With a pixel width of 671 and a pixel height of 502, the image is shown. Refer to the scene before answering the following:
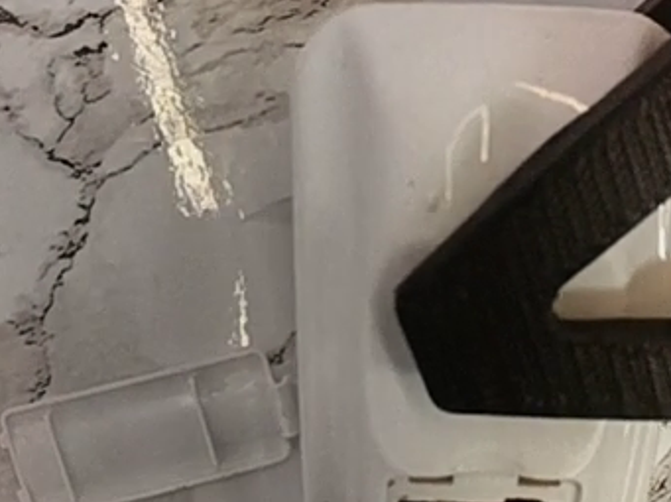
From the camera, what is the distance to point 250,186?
0.131 m

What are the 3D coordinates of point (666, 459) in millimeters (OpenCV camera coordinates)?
(85, 54, 151)

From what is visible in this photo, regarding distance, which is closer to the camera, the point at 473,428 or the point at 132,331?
the point at 473,428

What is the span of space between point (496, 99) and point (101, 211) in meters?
0.085

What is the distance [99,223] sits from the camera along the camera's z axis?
125mm

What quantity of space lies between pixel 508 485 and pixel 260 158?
0.081 metres

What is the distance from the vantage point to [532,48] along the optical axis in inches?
2.67

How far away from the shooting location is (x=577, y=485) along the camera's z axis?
75mm

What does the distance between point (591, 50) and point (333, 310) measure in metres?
0.042

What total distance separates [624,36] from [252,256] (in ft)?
0.276

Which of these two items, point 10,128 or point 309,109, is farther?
point 10,128

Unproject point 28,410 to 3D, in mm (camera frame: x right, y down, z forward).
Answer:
(-61, 31, 120)

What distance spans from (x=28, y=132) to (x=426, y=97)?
3.49 inches

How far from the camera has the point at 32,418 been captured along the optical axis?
12.0 centimetres

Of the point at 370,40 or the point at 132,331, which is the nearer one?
the point at 370,40

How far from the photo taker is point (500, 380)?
0.215ft

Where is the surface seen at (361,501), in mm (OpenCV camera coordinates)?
(3, 32, 81)

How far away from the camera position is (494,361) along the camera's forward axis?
65 mm

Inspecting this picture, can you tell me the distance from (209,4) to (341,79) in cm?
7.1

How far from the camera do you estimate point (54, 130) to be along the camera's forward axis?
0.123 m

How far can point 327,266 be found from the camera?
0.077 m
